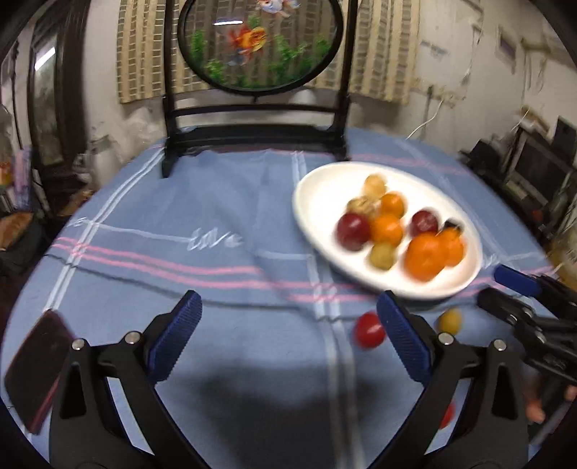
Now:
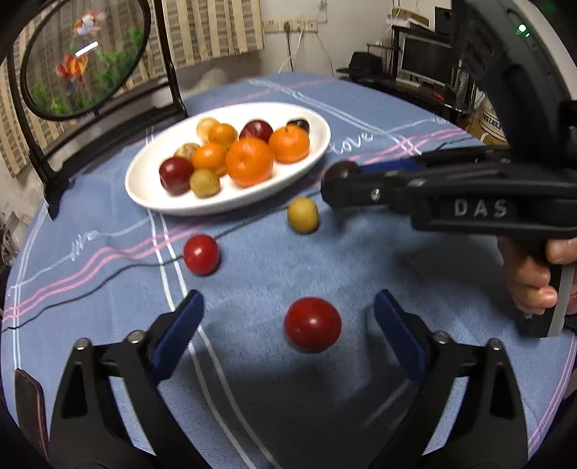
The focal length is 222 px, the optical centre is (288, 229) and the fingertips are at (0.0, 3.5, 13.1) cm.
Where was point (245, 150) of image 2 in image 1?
[430, 249]
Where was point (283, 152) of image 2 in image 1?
[445, 257]
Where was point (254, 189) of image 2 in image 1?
[423, 289]
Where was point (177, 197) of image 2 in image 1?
[346, 253]
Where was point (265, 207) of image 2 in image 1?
[421, 304]
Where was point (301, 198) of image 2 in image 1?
[451, 310]
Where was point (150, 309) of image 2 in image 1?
[304, 364]
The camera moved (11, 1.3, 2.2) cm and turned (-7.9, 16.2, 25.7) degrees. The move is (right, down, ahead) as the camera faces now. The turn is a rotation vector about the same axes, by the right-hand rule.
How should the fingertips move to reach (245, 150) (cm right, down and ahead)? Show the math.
In image 1: (430, 249)
Lens distortion: too large to triangulate
Estimated depth ≈ 18.4 cm
Right of the camera ≈ -3.8 cm
Down from the camera ≈ -6.9 cm
From the fingertips = (right, down, depth) − fingertips = (-3.8, -6.9, 18.4) − (0.0, 3.5, 13.1) = (-3.8, -10.4, 5.3) cm
If I closed now, would that point be between the fingertips? no
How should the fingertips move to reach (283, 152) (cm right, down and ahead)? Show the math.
In image 1: (445, 257)
Lens distortion: too large to triangulate
Estimated depth ≈ 21.9 cm
Right of the camera ≈ -0.5 cm
Down from the camera ≈ -7.9 cm
From the fingertips = (right, down, depth) − fingertips = (-0.5, -7.9, 21.9) − (0.0, 3.5, 13.1) = (-0.5, -11.4, 8.8) cm
If I closed now, would that point be between the fingertips? no
